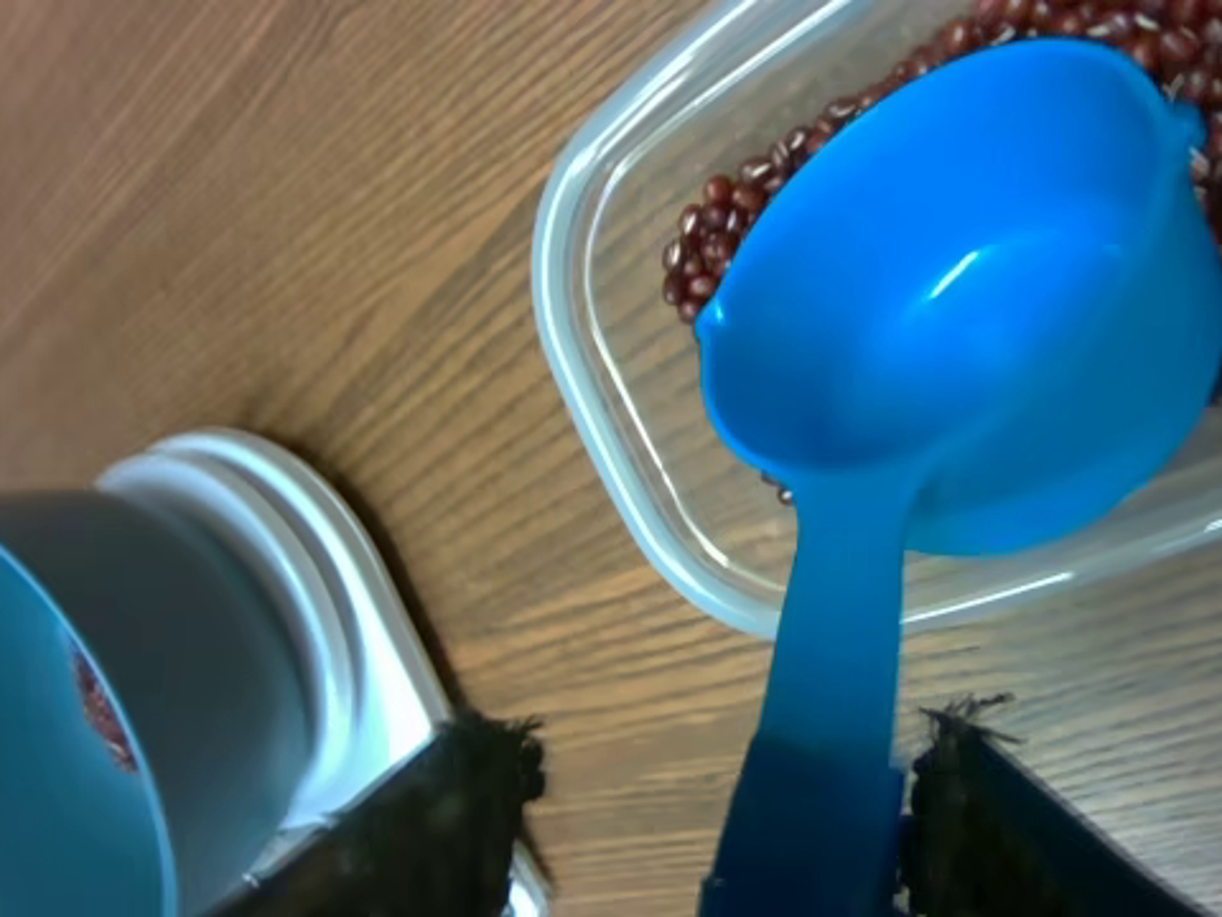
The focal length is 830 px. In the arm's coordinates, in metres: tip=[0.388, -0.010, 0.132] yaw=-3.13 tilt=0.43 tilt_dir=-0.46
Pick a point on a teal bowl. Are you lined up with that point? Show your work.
Teal bowl: at (64, 574)
Where the gripper would land: (931, 470)
Error right in the picture ≈ -0.214 m
Error up in the picture ≈ -0.028 m
Picture right, in the arm's axes = (cos(yaw), sin(yaw)) = (cos(-3.13), sin(-3.13)) = (-1.000, -0.012)
Picture up, in the arm's axes = (-sin(yaw), cos(yaw)) = (0.012, -1.000)
Move = error right * picture right + error up * picture up = -0.214 * (-1.000, -0.012) + (-0.028) * (0.012, -1.000) = (0.214, 0.031) m
Goal = tip + move = (0.388, -0.010) + (0.214, 0.031) = (0.602, 0.021) m
Distance to move = sqrt(0.214^2 + 0.031^2) = 0.216 m
Lined up (within 0.02 m)? 0.216 >= 0.02, so no
